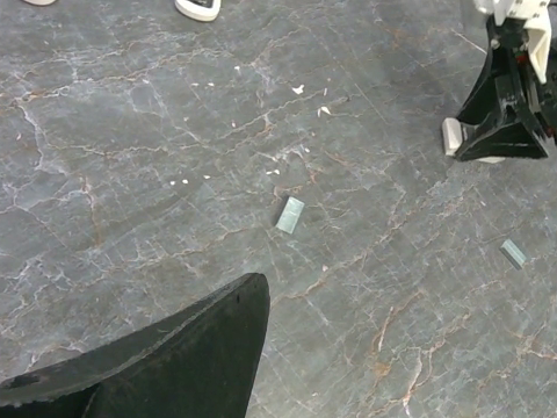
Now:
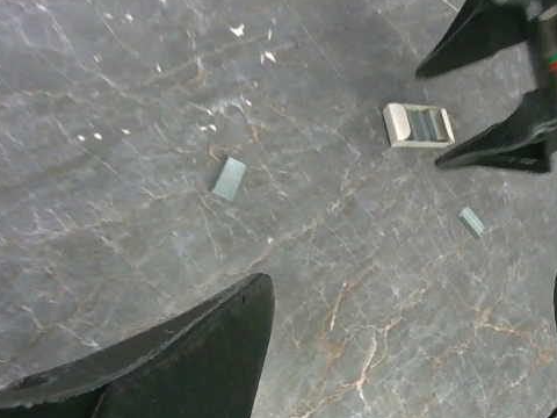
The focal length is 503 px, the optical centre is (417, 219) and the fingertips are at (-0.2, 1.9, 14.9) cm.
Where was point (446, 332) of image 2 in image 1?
[489, 356]
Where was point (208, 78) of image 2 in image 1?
[273, 130]
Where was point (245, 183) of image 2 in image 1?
[303, 219]
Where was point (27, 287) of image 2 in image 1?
[129, 303]
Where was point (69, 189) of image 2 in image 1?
[162, 225]
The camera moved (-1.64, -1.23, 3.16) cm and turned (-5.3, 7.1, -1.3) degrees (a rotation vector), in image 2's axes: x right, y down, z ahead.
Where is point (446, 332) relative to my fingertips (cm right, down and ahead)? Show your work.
Match in image 1: (489, 356)
Lens distortion: small
Without the rotation = (489, 356) rotated by (5.3, -7.1, 1.3) degrees = (423, 307)
Shift in y = 307 − 332 = -25 px
Pixels from centre = 307 − 219 = 88 px
Depth = (focal length × move down − pixels from centre × move ahead) ÷ shift = (503 × (-1.23) − 88 × 3.16) ÷ (-25) = (-618.69 − 278.08) ÷ (-25) = -896.77 ÷ (-25) = 35.9 cm
Right of the camera = (x − centre x) × depth ÷ focal length = (446 − 417) × 35.9 ÷ 503 = 2.1 cm
Down from the camera = (y − centre y) × depth ÷ focal length = (332 − 219) × 35.9 ÷ 503 = 8.1 cm
Offset = (right, down, depth) − fingertips = (2.1, 8.1, 35.9) − (-0.2, 1.9, 14.9) = (2.3, 6.2, 21.0) cm
Between the fingers? no
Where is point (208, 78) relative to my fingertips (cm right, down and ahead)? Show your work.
Match in image 1: (273, 130)
Lens distortion: small
Without the rotation = (273, 130) rotated by (5.3, -7.1, 1.3) degrees = (201, 72)
Shift in x = 201 − 208 = -7 px, too small to triangulate
Estimated depth ≈ 30.4 cm
Right of the camera = (x − centre x) × depth ÷ focal length = (208 − 417) × 30.4 ÷ 503 = -12.6 cm
Down from the camera = (y − centre y) × depth ÷ focal length = (78 − 219) × 30.4 ÷ 503 = -8.5 cm
Offset = (right, down, depth) − fingertips = (-12.6, -8.5, 30.4) − (-0.2, 1.9, 14.9) = (-12.4, -10.4, 15.5) cm
Between the fingers? no
